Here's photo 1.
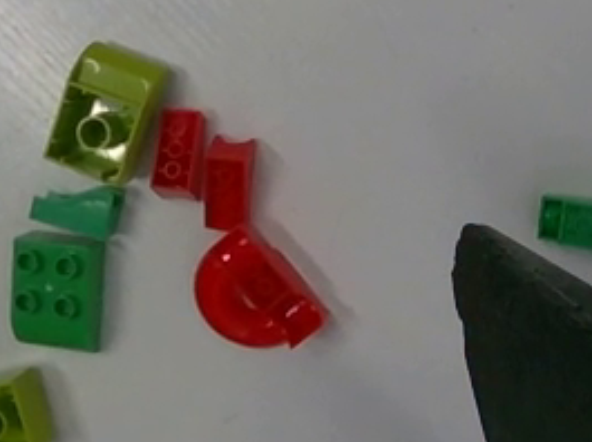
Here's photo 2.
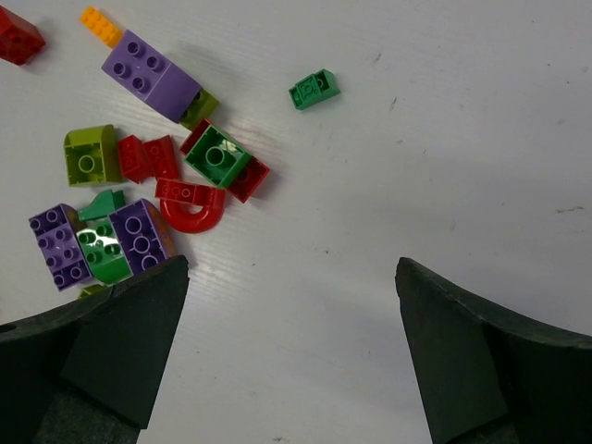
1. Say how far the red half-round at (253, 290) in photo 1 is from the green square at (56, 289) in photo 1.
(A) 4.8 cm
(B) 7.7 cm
B
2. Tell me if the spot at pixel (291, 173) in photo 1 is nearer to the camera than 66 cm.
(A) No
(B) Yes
B
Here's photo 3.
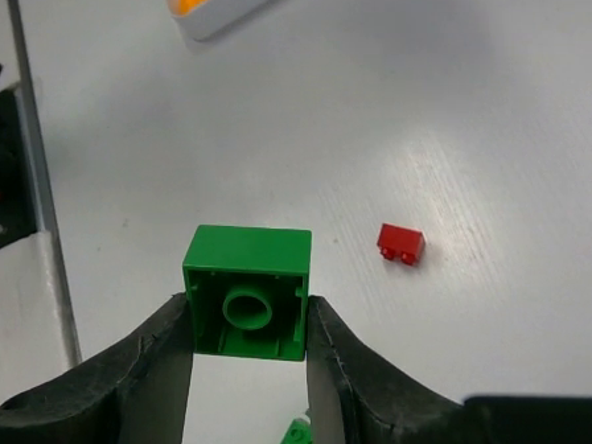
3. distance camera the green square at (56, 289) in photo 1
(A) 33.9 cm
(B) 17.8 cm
A
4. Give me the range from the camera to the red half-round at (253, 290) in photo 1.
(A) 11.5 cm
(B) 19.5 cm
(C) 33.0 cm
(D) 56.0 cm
C
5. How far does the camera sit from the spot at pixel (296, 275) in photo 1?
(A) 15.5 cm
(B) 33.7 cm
B
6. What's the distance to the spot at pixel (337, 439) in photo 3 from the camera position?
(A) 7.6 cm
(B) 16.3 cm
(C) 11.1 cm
A
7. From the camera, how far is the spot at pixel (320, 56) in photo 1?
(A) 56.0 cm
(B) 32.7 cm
B
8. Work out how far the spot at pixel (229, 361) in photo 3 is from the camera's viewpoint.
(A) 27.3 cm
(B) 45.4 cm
B
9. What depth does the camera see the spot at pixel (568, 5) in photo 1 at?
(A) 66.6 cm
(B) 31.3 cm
B
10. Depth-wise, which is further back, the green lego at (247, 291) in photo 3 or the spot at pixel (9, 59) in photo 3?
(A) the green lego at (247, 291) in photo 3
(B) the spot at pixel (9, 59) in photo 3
B
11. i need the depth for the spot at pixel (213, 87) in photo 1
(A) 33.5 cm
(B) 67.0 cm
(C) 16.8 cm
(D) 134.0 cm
A
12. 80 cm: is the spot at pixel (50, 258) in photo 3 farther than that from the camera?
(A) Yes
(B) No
B
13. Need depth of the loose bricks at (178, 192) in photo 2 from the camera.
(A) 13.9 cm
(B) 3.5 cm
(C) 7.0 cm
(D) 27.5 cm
D
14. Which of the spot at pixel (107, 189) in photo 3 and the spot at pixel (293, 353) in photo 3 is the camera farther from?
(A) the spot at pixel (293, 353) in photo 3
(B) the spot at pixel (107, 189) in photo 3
B
